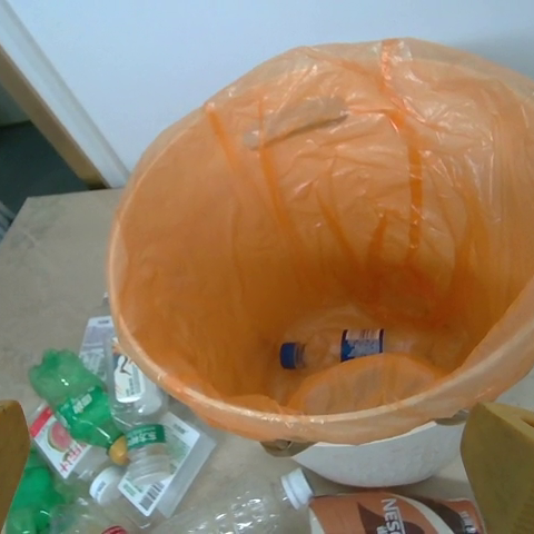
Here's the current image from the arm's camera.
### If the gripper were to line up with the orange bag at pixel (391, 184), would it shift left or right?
Right.

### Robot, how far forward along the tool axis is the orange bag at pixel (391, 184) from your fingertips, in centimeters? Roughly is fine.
31 centimeters.

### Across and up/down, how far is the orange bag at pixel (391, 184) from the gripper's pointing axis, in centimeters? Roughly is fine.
Right by 13 centimeters; down by 4 centimeters.

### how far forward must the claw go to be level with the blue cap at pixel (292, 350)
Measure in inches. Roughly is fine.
12 inches.

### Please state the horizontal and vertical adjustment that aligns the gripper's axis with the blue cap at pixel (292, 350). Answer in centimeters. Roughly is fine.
Right by 5 centimeters; down by 22 centimeters.

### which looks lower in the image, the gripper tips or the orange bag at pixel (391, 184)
The gripper tips.

